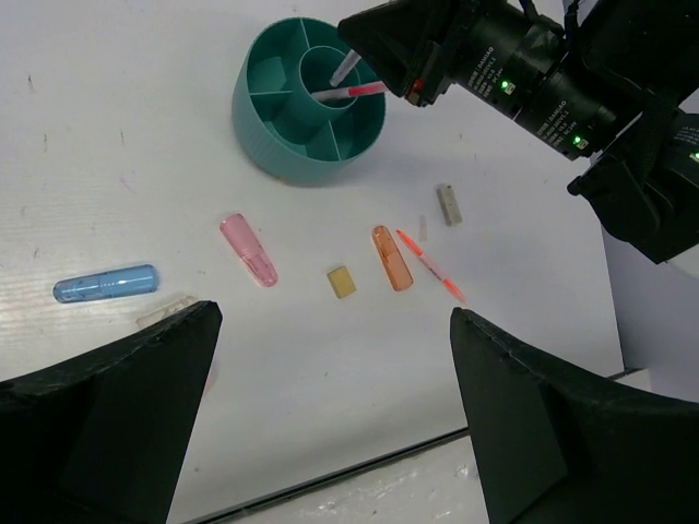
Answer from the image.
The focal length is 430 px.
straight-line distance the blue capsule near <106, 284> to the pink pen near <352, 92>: 29 cm.
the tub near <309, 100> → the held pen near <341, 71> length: 4 cm.
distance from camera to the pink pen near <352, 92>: 40 cm.
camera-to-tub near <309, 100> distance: 39 cm.
